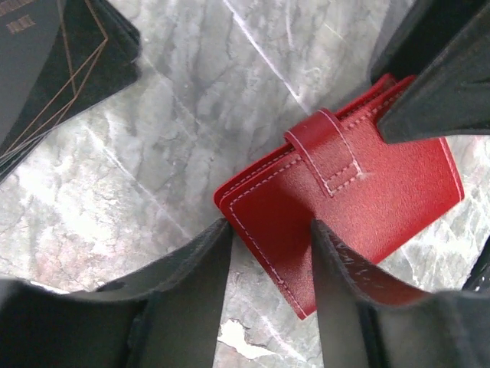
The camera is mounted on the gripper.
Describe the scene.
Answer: A red wallet-like item with a strap and stitched edges is on a grey, marble-patterned surface. Dark gripper fingers reach in from the bottom and the upper right, close to the red item. Part of a black object with thin tan lines is visible at the upper left.
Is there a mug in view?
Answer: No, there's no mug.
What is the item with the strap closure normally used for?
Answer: It looks like a small wallet or card holder, normally used for carrying cards or cash.
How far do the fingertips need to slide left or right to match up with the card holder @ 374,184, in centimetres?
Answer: 4.6 centimeters right
